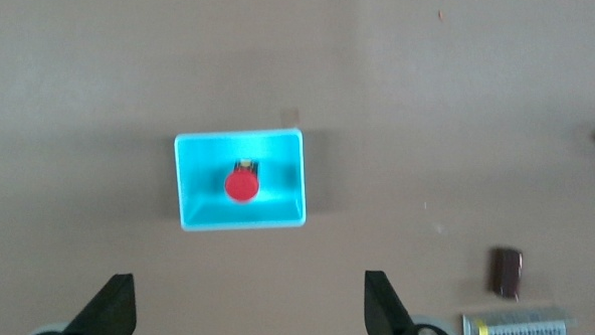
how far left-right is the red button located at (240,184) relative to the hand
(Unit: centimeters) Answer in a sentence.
Laterally, the red button located at (240,184) lies away from the gripper tips by 3.0 cm to the left.

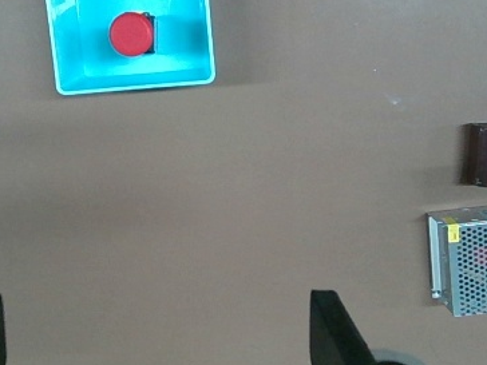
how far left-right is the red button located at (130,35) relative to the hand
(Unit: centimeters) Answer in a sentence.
Laterally, the red button located at (130,35) lies away from the gripper tips by 4.4 cm to the left.

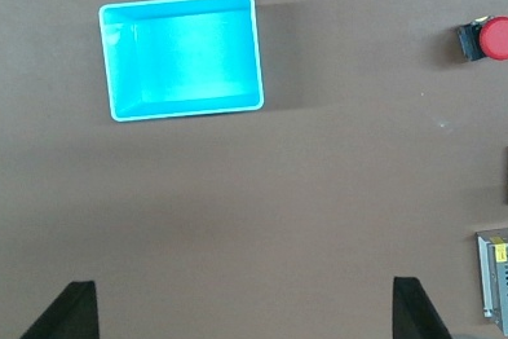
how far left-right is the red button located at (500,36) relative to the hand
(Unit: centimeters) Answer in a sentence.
Laterally, the red button located at (500,36) lies away from the gripper tips by 20.6 cm to the right.

